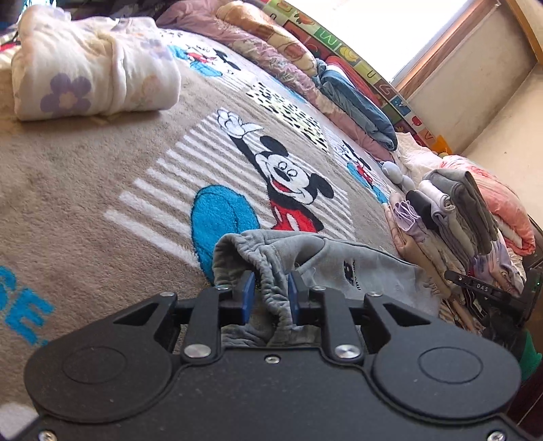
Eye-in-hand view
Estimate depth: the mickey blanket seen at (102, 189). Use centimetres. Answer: Approx. 16.3 centimetres
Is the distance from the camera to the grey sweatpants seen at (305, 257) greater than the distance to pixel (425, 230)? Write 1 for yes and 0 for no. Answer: 0
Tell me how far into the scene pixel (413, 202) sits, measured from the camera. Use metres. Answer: Approx. 0.519 metres
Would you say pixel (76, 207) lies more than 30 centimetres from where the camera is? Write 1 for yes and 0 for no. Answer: 0
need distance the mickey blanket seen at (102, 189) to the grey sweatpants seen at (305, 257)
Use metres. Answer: Approx. 0.181 metres
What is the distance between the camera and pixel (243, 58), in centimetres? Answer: Approx. 91.8 centimetres
